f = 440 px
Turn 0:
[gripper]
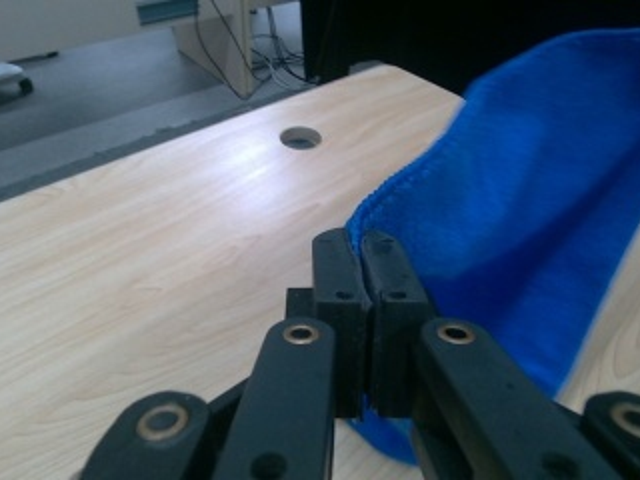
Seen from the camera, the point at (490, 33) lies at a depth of 1.05 m.
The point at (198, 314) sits 0.33 m from the camera.
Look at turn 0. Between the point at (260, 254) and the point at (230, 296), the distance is 0.05 m.
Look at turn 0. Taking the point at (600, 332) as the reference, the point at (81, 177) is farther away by 0.09 m.
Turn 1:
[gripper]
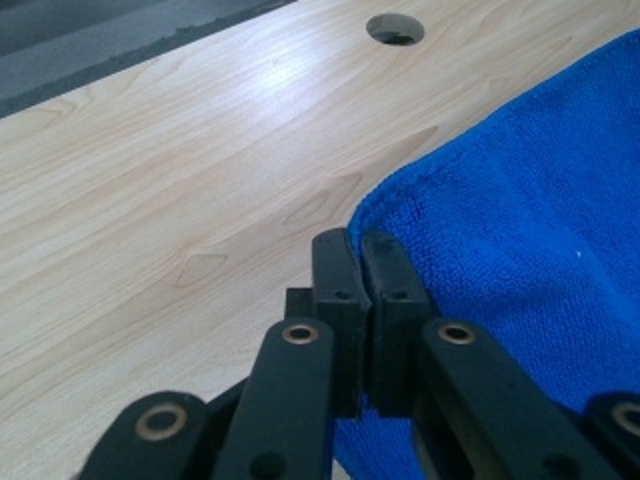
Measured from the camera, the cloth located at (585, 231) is 0.21 m away.
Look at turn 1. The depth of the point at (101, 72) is 1.20 m.
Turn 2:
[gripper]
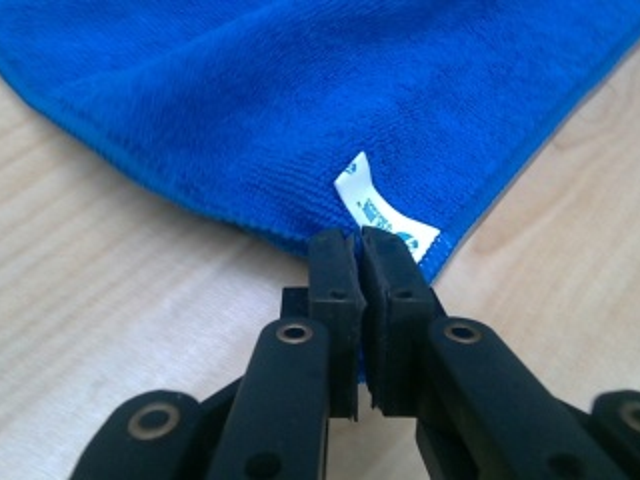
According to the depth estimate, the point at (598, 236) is 0.14 m from the camera.
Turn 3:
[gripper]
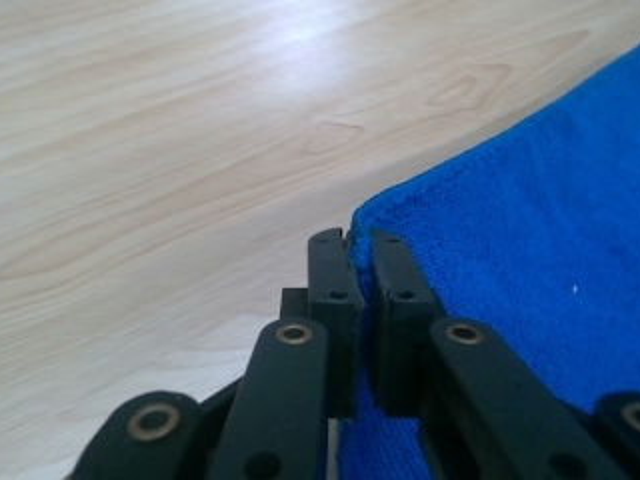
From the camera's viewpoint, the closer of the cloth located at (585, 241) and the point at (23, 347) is the point at (23, 347).
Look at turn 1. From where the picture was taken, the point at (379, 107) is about 0.31 m away.
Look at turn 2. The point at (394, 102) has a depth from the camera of 0.13 m.
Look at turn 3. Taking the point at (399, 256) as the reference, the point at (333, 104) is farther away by 0.11 m.
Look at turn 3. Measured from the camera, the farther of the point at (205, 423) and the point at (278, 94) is the point at (278, 94).
